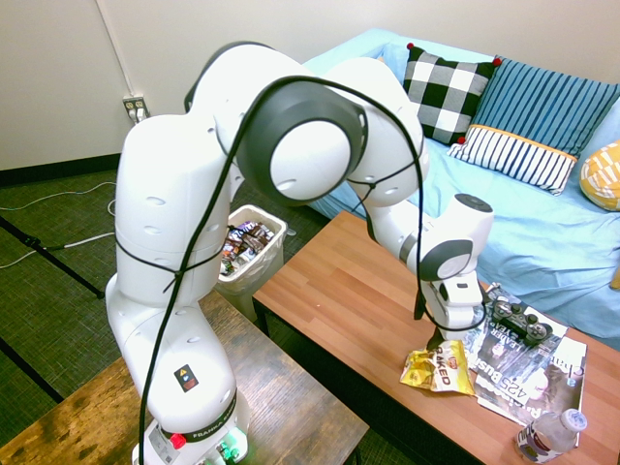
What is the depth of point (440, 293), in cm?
70.4
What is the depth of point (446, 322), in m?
0.702
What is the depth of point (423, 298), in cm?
83.8
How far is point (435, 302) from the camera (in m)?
0.748
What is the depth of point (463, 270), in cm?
68.3
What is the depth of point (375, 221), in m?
0.671
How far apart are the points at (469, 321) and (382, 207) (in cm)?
25.8
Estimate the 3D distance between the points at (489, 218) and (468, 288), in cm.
13.0
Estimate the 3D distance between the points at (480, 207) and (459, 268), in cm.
12.4
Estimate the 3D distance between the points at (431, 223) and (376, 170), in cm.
22.5
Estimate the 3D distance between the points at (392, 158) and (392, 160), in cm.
0.3
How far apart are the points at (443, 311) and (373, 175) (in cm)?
39.4
